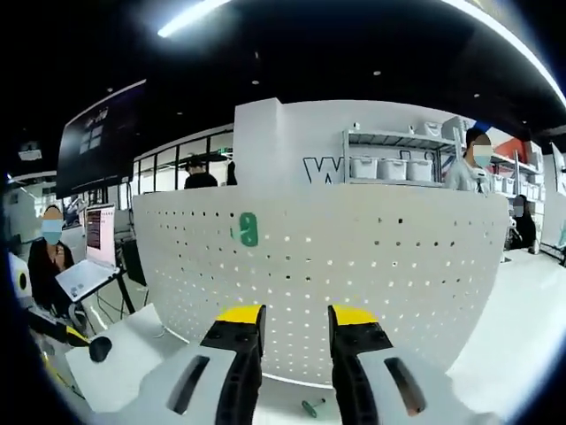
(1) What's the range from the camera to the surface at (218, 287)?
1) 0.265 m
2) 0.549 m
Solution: 1) 0.265 m
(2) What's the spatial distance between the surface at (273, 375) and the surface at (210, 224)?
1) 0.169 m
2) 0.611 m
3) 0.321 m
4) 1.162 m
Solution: 3) 0.321 m
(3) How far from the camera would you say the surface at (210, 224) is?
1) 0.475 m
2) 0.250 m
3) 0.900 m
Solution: 2) 0.250 m
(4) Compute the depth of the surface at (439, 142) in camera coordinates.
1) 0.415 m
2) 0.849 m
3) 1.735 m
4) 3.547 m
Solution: 3) 1.735 m
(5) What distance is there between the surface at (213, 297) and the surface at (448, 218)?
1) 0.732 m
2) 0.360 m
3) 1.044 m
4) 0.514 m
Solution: 2) 0.360 m
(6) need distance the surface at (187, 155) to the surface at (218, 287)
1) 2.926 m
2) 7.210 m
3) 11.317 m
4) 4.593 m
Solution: 4) 4.593 m
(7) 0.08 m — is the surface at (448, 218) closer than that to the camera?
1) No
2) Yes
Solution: 1) No
